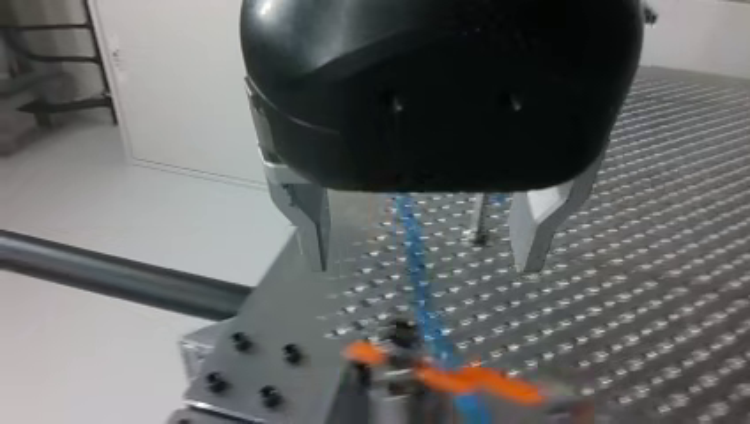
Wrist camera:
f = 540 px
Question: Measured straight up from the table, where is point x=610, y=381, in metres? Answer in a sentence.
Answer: Point x=610, y=381 is 0.000 m above the table.

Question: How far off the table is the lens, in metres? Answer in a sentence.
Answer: The lens's height over the table is 0.237 m.

